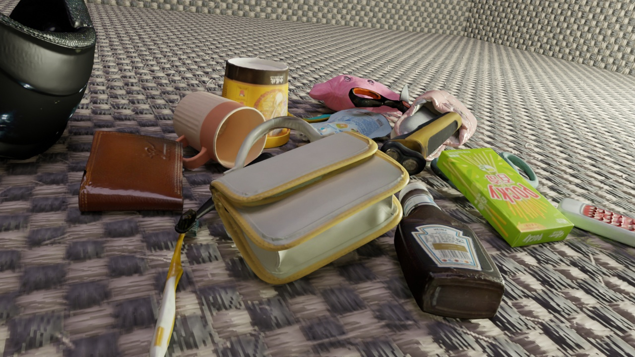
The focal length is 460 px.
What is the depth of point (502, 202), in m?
0.544
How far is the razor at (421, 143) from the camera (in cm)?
63.8
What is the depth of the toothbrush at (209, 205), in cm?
50.0
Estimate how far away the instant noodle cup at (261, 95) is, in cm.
69.9
